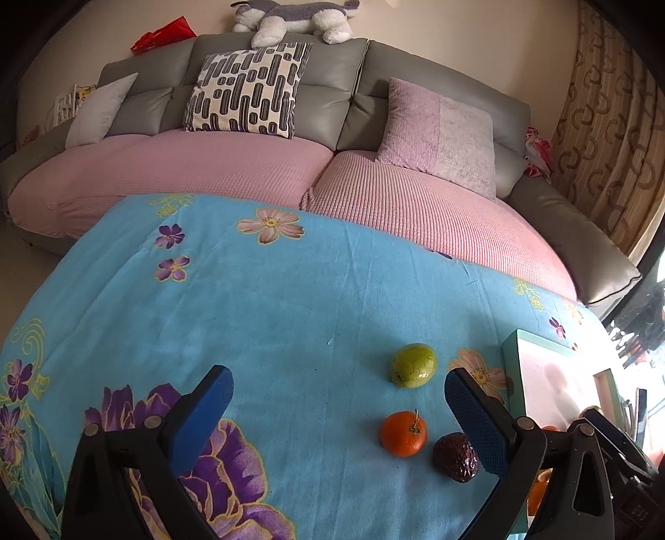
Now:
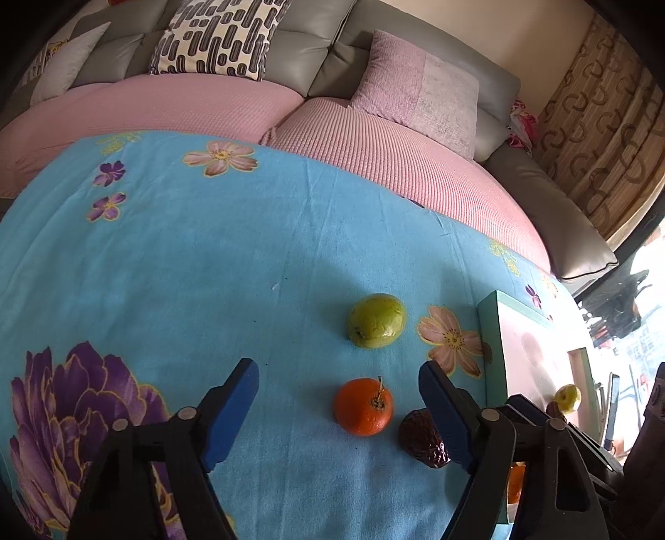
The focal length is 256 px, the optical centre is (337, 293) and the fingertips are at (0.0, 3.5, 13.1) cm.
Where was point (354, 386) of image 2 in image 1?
[395, 418]
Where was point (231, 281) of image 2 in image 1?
[293, 337]
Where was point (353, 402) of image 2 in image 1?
[395, 429]
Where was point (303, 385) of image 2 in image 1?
[355, 418]
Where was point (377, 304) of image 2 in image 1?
[413, 352]
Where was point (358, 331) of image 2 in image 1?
[398, 375]
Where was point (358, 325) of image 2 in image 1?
[398, 370]
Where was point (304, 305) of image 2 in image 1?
[354, 355]
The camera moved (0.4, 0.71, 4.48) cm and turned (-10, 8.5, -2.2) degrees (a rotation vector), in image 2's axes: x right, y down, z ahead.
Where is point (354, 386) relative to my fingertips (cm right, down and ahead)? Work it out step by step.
Match in image 1: (395, 418)
Lens distortion: too large to triangulate
Depth ≈ 13.8 cm
Right of the camera ≈ 1.0 cm
Down from the camera ≈ 5.3 cm
From the fingertips = (right, down, depth) - fingertips = (1.0, 5.3, 13.8) - (0.0, 3.5, 13.1) = (1.0, 1.8, 0.7) cm
Between the fingers? no
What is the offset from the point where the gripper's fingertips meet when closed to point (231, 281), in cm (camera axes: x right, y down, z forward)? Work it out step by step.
Match in image 1: (293, 337)
Lens distortion: too large to triangulate
Depth ≈ 16.9 cm
Right of the camera ≈ -7.4 cm
Down from the camera ≈ -0.8 cm
From the fingertips = (right, down, depth) - fingertips = (-7.4, -0.8, 16.9) - (0.0, 3.5, 13.1) = (-7.4, -4.3, 3.8) cm
Between the fingers? no
